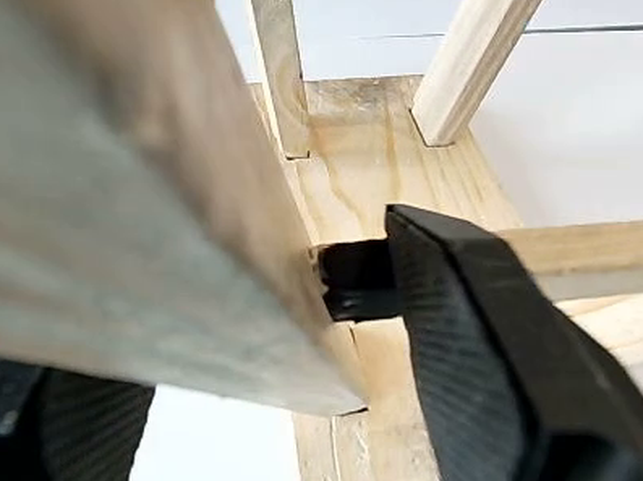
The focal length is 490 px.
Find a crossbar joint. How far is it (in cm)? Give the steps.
Position in the image: (352, 280)
Endpoints: (352, 242), (363, 321)
Span in the image = √((363 - 352)² + (321 - 242)²) = 80 px
Actual span ≈ 1.8 cm
Depth = focal length × actual span / span in the image = 490 × 1.8 / 80 = 11.0 cm
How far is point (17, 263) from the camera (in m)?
0.050
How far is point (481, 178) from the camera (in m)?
0.275
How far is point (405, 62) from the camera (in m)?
0.386
